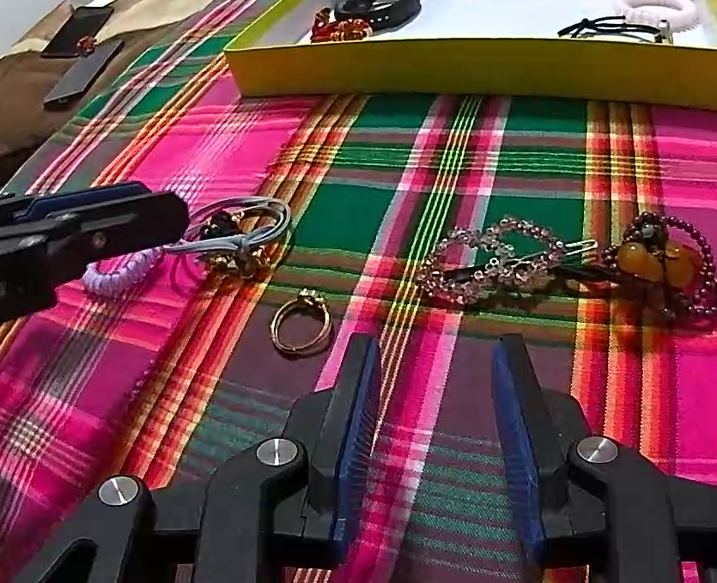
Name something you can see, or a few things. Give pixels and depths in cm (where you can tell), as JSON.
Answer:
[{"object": "yellow-green box", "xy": [479, 72], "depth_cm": 23.5}, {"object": "dark bead bracelet", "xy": [668, 270]}, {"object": "gold ring", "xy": [300, 321]}, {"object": "crystal clip", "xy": [496, 257], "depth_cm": 18.0}]

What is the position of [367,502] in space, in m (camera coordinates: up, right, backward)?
(-0.059, 0.001, -0.139)

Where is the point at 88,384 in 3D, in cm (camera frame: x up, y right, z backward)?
(-4.0, -11.1, -19.4)

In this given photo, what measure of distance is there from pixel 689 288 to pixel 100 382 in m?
0.214

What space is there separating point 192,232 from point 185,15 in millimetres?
626

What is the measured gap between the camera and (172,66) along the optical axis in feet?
1.262

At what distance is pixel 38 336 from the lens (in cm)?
22.0

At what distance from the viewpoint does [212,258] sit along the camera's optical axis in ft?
0.695

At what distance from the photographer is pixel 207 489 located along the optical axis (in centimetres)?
7.7

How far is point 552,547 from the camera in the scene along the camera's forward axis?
0.068 m

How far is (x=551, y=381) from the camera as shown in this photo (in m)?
0.146

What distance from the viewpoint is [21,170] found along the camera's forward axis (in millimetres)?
344

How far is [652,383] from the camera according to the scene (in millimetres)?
134

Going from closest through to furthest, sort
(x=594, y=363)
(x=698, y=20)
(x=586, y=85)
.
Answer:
1. (x=594, y=363)
2. (x=586, y=85)
3. (x=698, y=20)

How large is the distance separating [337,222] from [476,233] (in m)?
0.063

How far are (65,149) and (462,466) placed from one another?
356mm

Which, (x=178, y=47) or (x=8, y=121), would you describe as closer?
(x=178, y=47)

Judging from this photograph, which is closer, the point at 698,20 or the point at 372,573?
the point at 372,573
